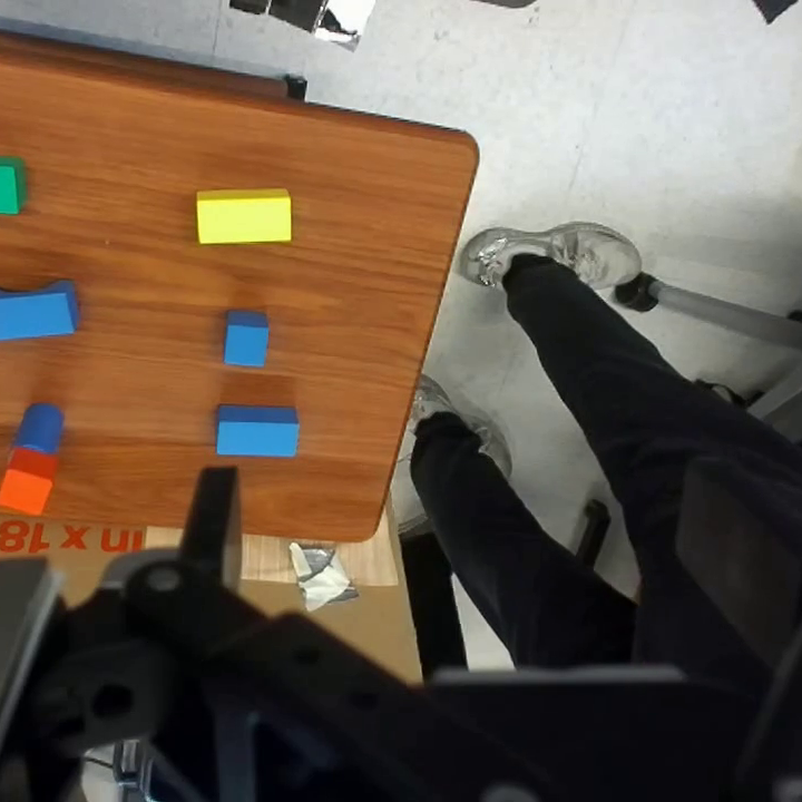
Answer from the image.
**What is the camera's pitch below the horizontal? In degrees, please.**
60 degrees

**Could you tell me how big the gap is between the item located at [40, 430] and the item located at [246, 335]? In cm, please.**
12.6 centimetres

